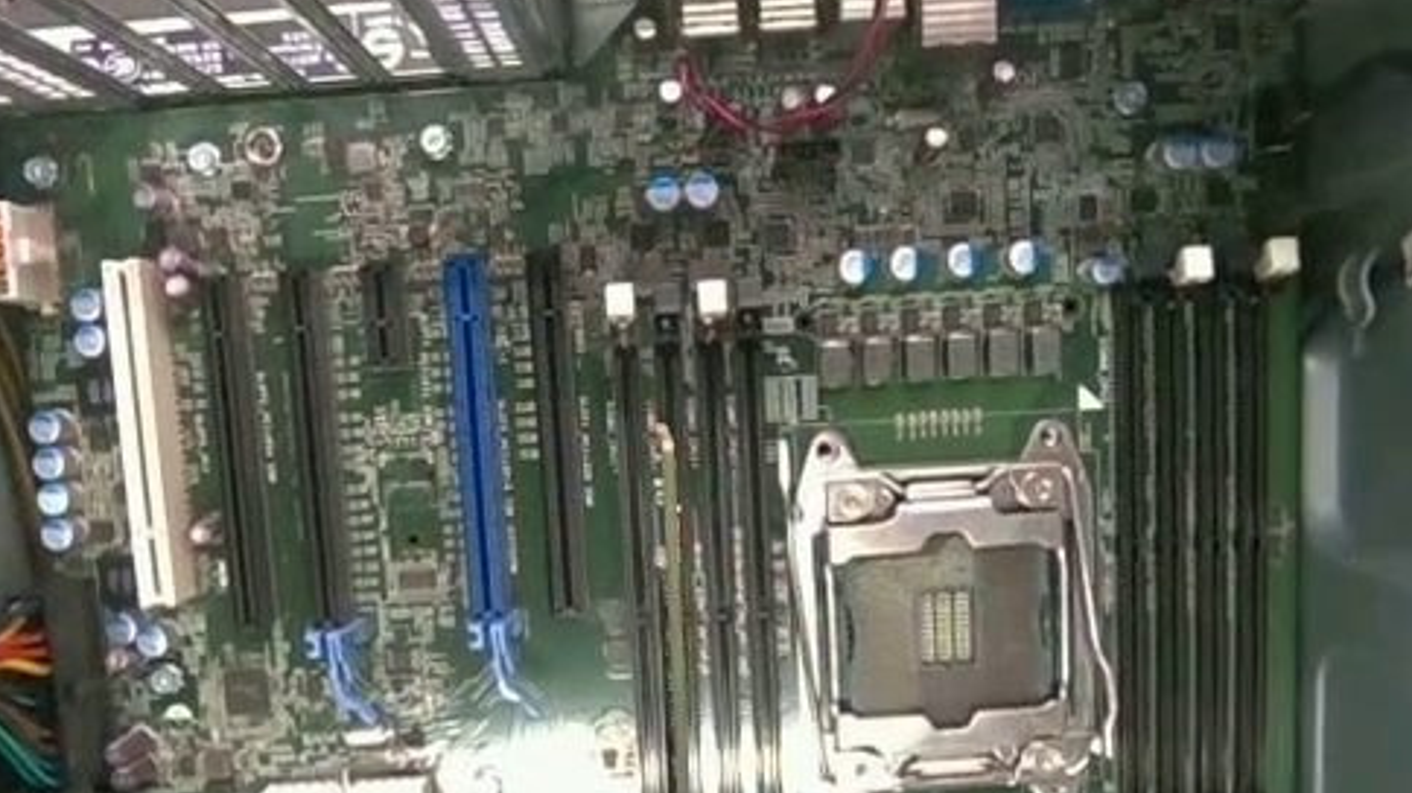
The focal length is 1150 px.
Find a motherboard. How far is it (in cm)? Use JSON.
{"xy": [547, 462], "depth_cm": 28.5}
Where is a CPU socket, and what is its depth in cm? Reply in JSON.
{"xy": [949, 610], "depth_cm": 29.4}
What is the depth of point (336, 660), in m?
0.287
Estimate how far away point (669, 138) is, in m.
0.284
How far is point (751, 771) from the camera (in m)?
0.301
